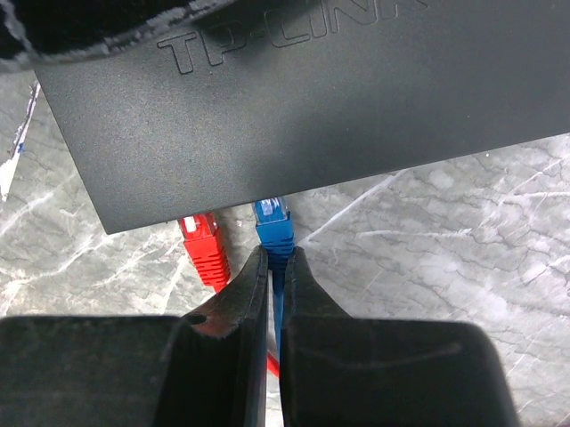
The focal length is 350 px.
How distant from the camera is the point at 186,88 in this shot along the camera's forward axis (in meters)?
0.106

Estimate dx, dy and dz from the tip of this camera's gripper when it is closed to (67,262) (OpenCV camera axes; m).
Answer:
(-0.097, 0.005, 0.008)

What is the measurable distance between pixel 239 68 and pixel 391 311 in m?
0.121

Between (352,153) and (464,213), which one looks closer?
(352,153)

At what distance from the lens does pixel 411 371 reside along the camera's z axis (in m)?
0.031

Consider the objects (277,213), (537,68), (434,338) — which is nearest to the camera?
(434,338)

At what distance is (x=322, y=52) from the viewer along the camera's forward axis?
0.332 ft

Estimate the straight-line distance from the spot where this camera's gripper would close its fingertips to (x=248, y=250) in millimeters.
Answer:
13

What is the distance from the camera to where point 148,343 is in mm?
33

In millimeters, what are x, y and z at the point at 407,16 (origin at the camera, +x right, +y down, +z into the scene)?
(33, -55, 98)

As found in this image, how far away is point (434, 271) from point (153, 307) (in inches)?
5.07

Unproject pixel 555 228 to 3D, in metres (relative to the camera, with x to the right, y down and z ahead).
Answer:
(0.109, 0.007, 0.143)

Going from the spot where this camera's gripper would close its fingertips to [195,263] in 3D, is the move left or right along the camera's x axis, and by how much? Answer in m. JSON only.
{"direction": "left", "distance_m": 0.033}

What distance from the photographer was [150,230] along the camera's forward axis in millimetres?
151

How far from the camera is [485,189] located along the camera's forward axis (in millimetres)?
139

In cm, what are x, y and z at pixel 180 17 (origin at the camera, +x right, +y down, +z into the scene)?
(-2.0, -3.5, 6.3)

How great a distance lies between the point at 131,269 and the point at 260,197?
7.9 cm

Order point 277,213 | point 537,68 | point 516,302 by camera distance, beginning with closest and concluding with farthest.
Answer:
point 537,68, point 277,213, point 516,302

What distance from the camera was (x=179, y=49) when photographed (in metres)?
0.102

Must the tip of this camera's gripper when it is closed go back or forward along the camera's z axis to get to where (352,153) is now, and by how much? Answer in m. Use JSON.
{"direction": "back", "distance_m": 0.038}

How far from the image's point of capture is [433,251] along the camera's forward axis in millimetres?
149

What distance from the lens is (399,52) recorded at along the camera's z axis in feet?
0.331

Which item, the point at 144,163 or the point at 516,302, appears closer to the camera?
the point at 144,163

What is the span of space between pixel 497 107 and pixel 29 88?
16.5 centimetres

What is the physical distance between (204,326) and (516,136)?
0.347ft

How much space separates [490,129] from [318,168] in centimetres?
5.4
